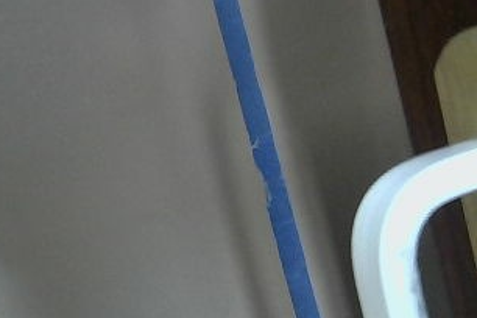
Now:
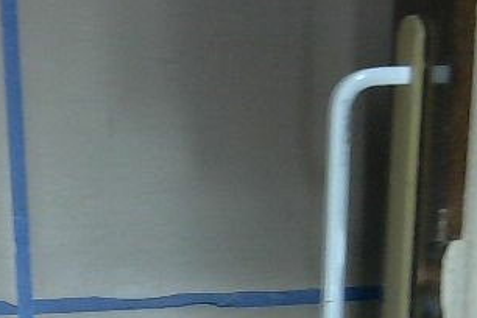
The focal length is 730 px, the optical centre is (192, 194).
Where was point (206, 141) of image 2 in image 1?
out of view
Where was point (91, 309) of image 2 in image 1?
out of view
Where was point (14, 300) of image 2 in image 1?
out of view
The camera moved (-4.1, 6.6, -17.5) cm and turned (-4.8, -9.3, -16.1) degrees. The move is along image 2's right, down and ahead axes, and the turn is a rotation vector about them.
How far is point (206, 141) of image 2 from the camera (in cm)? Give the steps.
Match in image 1: out of view, so can't triangulate
Depth by eye ≈ 47.1 cm
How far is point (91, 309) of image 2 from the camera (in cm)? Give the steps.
Match in image 1: out of view, so can't triangulate
Depth by eye ≈ 49.3 cm
